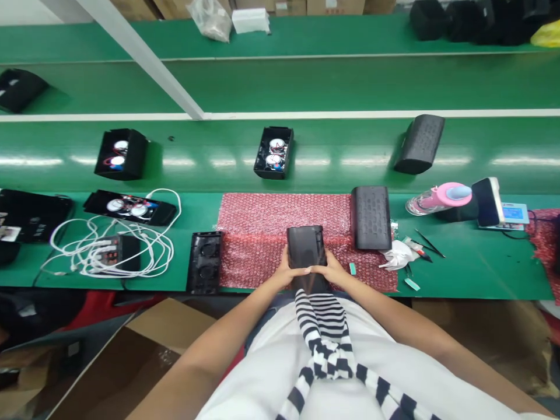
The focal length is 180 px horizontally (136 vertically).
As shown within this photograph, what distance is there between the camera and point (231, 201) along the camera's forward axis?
637 mm

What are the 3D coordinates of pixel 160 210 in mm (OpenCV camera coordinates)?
(-343, 2, 608)

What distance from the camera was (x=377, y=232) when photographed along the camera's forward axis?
0.42 metres

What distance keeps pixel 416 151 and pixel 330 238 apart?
0.42 meters

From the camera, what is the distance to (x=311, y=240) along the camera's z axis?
44.2cm

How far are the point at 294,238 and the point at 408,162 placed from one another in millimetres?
457

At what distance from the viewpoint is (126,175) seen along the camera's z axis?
71.2cm

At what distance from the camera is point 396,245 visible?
46.0 cm

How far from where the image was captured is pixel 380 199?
0.45 meters

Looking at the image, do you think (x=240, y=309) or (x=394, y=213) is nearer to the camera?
(x=240, y=309)

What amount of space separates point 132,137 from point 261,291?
78.8 cm

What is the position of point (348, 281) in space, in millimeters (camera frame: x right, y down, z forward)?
(147, 207, 376)

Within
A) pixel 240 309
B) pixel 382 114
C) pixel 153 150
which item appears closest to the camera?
pixel 240 309

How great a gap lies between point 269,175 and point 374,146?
0.39 metres

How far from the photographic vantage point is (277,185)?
0.66 m

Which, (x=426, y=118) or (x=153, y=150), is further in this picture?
(x=153, y=150)

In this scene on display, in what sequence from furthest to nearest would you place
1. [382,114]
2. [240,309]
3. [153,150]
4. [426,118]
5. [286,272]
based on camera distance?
1. [153,150]
2. [382,114]
3. [426,118]
4. [286,272]
5. [240,309]

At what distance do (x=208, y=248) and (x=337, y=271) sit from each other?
1.289 ft

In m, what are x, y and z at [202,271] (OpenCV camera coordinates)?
(-0.224, 0.240, 0.588)

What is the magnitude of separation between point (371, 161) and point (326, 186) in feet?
0.65

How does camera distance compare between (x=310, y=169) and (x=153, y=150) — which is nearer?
(x=310, y=169)

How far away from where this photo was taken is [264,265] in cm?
55.8

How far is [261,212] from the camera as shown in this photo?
0.61 metres
